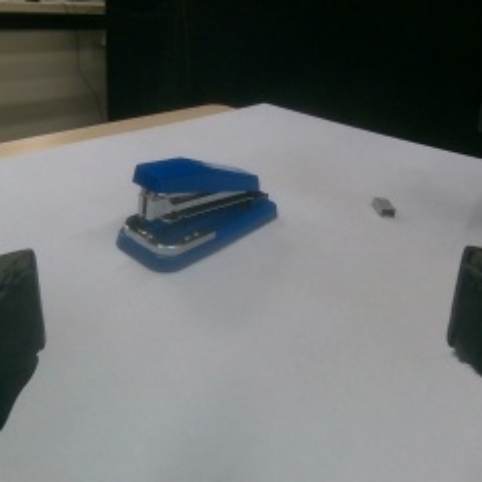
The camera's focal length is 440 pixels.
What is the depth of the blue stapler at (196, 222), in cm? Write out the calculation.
Actual size: about 6.9 cm
Edge pixels: (188, 263), (210, 165)
Size in the image = sqrt((210 - 188)^2 + (263 - 165)^2) = 100 px
Distance from the camera = focal length * actual size / size in the image = 440 * 6.9 / 100 = 30.4 cm
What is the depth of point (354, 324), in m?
0.258
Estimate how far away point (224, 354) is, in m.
0.228
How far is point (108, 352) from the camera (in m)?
0.222
